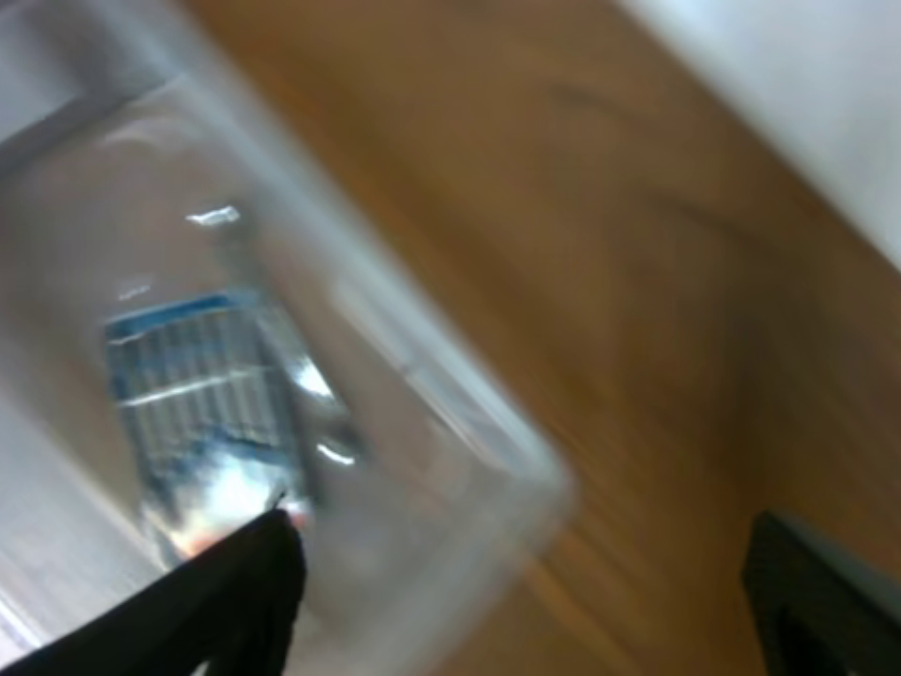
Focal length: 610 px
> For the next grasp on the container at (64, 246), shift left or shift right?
Left
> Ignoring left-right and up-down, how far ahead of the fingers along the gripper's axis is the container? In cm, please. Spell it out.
Twenty-six centimetres
